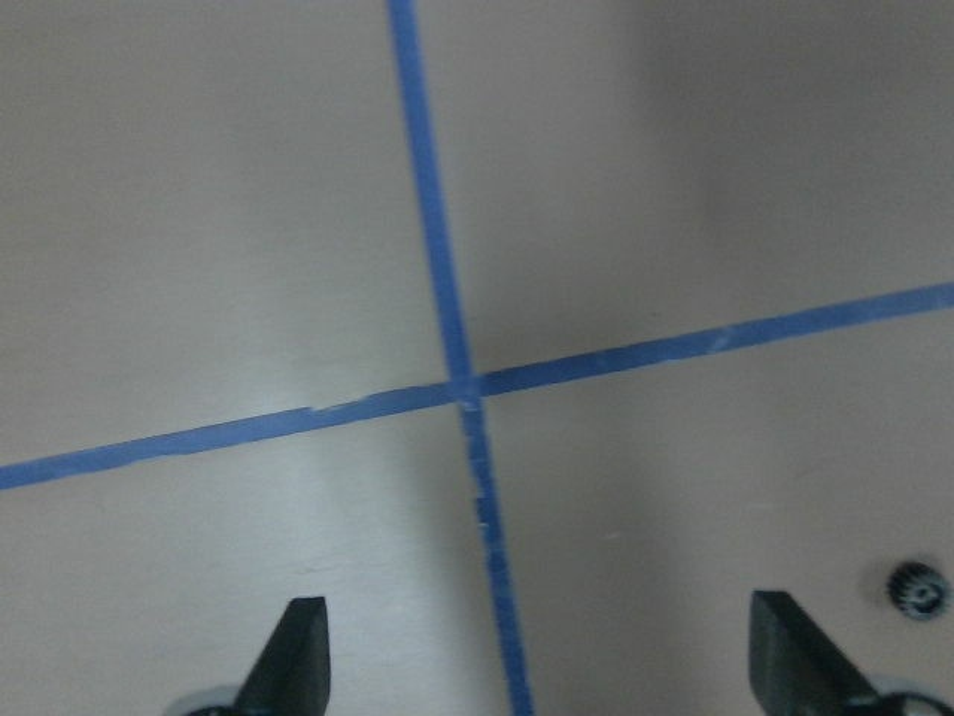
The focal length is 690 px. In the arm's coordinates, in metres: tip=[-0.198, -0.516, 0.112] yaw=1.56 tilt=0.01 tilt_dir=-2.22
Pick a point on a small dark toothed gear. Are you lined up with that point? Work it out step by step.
Small dark toothed gear: pixel (918, 589)
Spot straight below the gripper: (515, 469)
Gap right in the image ~ 0.167 m
Gap up in the image ~ -0.054 m
Image right, in the arm's axes = (cos(yaw), sin(yaw)) = (cos(1.56), sin(1.56)) = (0.011, 1.000)
Image up, in the arm's axes = (-sin(yaw), cos(yaw)) = (-1.000, 0.011)
Move = gap right * image right + gap up * image up = 0.167 * (0.011, 1.000) + (-0.054) * (-1.000, 0.011) = (0.056, 0.166) m
Target = tip + move = (-0.198, -0.516) + (0.056, 0.166) = (-0.142, -0.350) m
Distance to move = sqrt(0.056**2 + 0.166**2) = 0.175 m
Lined up (within 0.02 m)? 0.175 >= 0.02, so no
